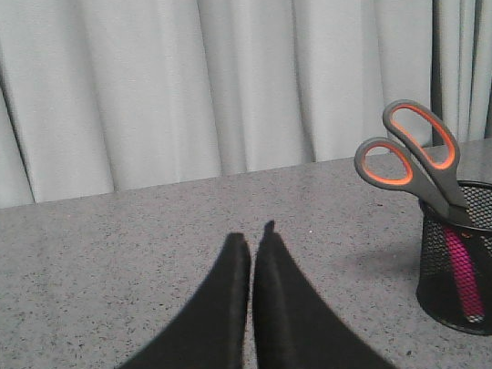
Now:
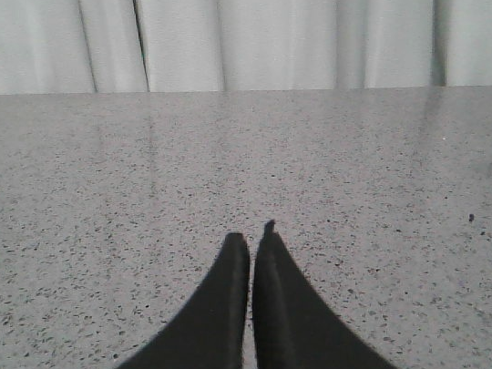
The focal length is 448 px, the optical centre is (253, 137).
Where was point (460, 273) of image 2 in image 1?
out of view
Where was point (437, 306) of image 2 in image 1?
out of view
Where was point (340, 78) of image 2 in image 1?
[224, 165]
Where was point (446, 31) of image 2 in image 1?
[309, 116]
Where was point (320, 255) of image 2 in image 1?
out of view
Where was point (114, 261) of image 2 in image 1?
out of view
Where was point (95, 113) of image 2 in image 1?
out of view
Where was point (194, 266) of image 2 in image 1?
out of view
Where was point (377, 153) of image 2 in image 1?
hidden
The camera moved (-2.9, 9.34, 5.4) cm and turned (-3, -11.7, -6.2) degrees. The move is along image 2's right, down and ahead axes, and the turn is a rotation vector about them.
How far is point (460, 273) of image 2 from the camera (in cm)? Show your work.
Match in image 1: out of view, so can't triangulate
Estimated depth ~ 25.9 cm
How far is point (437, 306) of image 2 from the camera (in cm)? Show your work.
Match in image 1: out of view, so can't triangulate
Estimated depth ~ 23.5 cm
